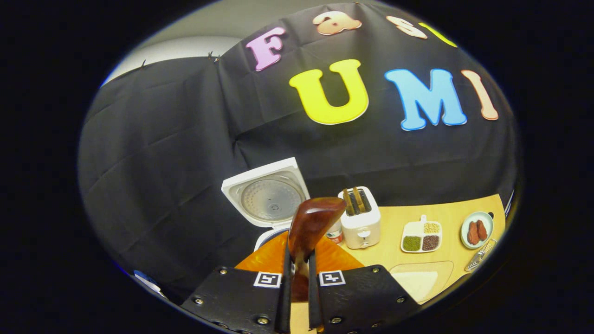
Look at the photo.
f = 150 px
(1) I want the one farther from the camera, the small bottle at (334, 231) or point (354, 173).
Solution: Point (354, 173).
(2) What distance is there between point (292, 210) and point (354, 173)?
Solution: About 37.5 centimetres.
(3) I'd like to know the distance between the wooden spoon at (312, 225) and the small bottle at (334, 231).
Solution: About 41.5 centimetres.
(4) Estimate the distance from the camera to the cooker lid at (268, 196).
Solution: About 41.3 centimetres.
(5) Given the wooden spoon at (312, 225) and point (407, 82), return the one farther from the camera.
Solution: Point (407, 82).
